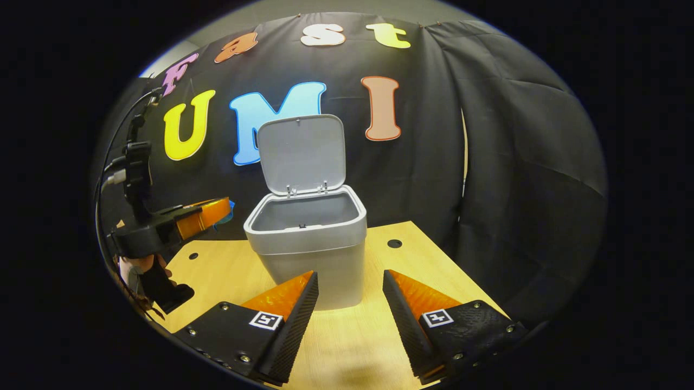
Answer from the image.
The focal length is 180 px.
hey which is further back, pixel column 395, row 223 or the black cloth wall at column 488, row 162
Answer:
pixel column 395, row 223
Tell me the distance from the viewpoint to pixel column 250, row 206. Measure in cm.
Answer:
roughly 58.2 centimeters
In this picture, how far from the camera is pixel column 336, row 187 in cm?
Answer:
roughly 40.2 centimeters
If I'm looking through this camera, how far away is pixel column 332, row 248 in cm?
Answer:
roughly 24.8 centimeters
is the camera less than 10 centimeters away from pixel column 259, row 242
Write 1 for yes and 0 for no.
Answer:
0
